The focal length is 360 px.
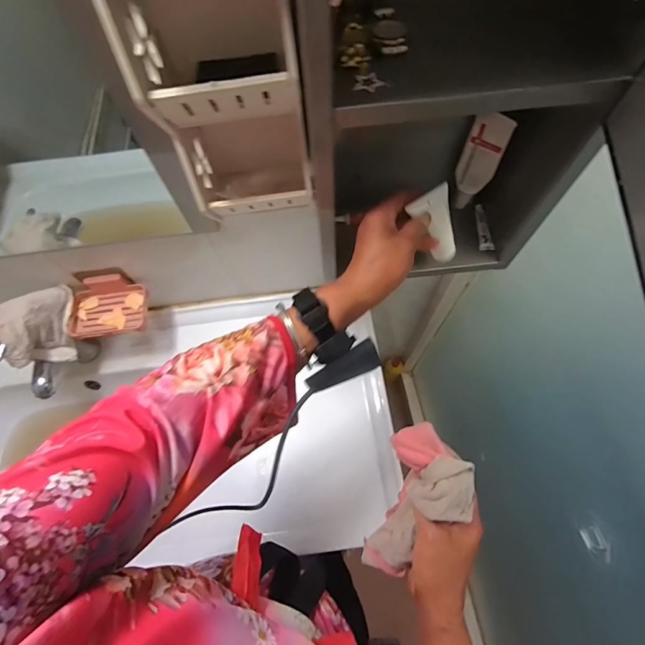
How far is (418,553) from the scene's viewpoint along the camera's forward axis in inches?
13.59

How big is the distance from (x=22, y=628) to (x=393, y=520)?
0.297m

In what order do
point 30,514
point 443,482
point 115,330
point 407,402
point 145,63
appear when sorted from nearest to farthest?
point 30,514 < point 145,63 < point 443,482 < point 115,330 < point 407,402

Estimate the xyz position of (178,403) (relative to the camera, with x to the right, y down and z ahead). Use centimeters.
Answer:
(-11.3, 6.4, 28.6)

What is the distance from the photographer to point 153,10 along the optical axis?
0.282 metres

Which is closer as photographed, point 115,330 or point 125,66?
point 125,66

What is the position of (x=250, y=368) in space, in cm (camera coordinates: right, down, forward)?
(-6.0, 3.9, 30.5)

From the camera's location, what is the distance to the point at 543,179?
394 millimetres

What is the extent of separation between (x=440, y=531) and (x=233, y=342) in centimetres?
25.7

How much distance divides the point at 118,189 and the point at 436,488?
98.8 centimetres

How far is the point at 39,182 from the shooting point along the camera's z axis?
2.900 feet

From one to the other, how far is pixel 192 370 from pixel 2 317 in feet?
1.471

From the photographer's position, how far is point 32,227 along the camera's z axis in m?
0.606

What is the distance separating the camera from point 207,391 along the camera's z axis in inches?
11.45

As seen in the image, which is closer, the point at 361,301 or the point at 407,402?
the point at 361,301

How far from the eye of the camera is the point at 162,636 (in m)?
0.218

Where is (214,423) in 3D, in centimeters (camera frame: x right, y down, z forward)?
(-8.4, 7.9, 28.6)

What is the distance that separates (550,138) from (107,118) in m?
1.540

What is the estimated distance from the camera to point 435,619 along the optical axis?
319 mm

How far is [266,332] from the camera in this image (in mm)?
320

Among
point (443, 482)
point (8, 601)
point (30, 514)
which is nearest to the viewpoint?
point (8, 601)

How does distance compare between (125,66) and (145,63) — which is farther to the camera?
(145,63)

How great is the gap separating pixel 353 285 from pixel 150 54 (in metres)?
0.250
